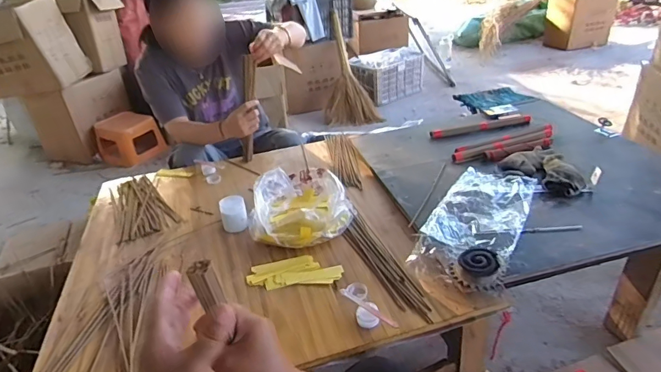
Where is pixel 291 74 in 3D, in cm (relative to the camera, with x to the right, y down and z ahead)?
(-23.6, -68.2, 258.0)

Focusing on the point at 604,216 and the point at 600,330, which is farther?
the point at 600,330

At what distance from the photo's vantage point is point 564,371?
106.2cm

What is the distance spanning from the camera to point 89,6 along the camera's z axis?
2088mm

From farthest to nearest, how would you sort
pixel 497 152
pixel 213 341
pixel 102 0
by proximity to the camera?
pixel 102 0, pixel 497 152, pixel 213 341

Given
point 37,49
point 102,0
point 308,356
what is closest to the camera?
point 308,356

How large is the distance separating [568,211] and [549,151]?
23.7 centimetres

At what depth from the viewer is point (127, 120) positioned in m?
2.17

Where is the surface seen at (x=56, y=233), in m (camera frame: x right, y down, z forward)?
(-1.085, 0.186, 1.676)

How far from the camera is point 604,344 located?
1108 millimetres

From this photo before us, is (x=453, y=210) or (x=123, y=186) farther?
(x=123, y=186)

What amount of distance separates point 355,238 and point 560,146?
2.127ft

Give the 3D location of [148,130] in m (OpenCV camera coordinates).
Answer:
(-0.949, -0.291, 2.212)

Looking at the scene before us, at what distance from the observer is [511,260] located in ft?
2.51

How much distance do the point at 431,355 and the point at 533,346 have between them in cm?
26.8

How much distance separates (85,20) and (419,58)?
73.81 inches

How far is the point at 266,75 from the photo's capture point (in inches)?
79.20

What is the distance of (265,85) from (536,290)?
1.44 meters

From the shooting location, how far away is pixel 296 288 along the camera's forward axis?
2.549ft

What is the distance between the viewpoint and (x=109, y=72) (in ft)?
7.34

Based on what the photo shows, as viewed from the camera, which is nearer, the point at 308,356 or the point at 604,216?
the point at 308,356

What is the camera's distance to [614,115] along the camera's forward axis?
2.32 metres

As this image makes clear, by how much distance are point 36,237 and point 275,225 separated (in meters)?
1.30
